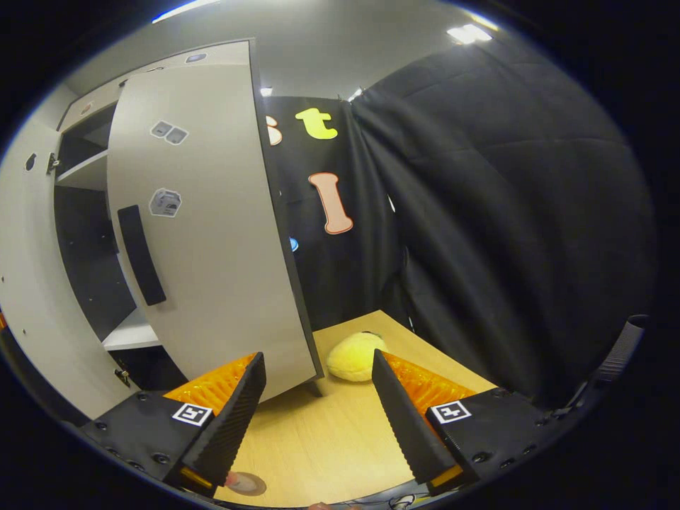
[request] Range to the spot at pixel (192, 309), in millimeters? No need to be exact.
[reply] 271
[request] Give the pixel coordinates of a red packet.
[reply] Not in this picture.
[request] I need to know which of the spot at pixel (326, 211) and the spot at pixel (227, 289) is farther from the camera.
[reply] spot at pixel (326, 211)
